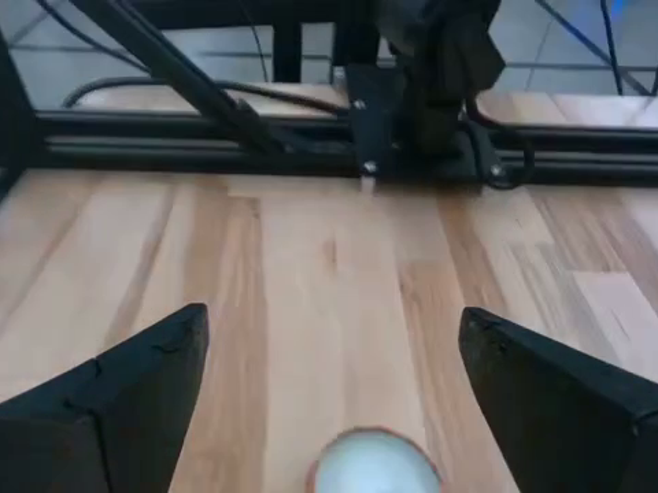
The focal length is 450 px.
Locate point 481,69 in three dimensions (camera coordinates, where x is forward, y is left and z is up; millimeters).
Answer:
(342, -113, 132)

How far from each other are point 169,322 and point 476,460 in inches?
8.32

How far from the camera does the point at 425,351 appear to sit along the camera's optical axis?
287 millimetres

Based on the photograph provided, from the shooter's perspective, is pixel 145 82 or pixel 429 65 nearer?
pixel 429 65

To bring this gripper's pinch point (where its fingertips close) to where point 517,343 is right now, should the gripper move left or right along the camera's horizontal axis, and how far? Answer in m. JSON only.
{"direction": "right", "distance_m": 0.034}

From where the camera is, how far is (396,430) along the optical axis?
9.82 inches

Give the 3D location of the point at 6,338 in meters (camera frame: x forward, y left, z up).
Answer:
(0.268, 0.207, -0.059)

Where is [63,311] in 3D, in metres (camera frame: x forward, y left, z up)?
(0.285, 0.179, -0.044)

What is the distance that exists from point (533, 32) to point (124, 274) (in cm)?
354.8

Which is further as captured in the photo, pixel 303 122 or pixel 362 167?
pixel 303 122

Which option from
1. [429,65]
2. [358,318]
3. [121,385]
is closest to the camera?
[121,385]

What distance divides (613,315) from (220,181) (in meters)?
0.320

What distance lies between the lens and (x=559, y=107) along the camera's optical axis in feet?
1.737

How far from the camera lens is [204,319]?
0.333 feet

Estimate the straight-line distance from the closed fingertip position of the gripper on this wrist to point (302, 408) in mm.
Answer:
163

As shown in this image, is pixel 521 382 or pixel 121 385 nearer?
pixel 121 385

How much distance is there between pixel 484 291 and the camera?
1.073 ft

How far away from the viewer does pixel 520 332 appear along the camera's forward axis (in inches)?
3.64

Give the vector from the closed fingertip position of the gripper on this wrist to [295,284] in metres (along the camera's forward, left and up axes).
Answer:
(0.209, 0.026, -0.008)

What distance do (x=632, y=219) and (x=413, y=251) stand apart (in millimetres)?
200

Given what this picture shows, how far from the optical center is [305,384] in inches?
10.42

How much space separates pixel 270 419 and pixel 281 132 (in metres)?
0.254

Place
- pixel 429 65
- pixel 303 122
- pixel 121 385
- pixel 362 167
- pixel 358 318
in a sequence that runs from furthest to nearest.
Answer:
pixel 303 122
pixel 362 167
pixel 429 65
pixel 358 318
pixel 121 385

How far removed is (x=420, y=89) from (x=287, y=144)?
0.118m

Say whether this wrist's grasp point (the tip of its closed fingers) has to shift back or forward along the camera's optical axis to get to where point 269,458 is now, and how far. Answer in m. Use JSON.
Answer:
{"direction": "forward", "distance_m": 0.123}

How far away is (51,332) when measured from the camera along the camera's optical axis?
274 mm

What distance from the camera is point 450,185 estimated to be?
1.352ft
